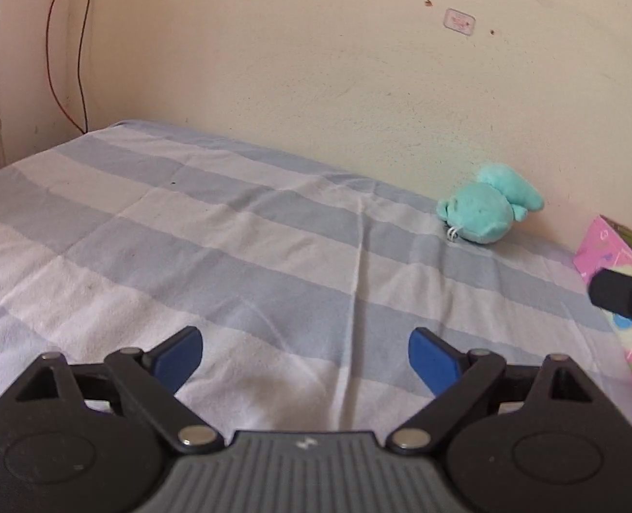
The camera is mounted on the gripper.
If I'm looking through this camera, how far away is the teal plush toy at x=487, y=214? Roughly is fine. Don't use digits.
thirty-one centimetres
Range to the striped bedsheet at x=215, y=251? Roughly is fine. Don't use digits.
twenty-five centimetres
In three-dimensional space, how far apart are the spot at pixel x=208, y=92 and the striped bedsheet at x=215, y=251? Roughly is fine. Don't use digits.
twenty-nine centimetres
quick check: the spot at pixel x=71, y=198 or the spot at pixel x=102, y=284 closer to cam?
the spot at pixel x=102, y=284
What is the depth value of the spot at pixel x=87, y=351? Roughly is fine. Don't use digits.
sixteen centimetres
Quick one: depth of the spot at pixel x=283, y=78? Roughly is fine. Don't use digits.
forty centimetres
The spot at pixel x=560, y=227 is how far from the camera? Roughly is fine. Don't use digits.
forty centimetres
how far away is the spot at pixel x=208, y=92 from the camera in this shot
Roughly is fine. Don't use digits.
forty-three centimetres
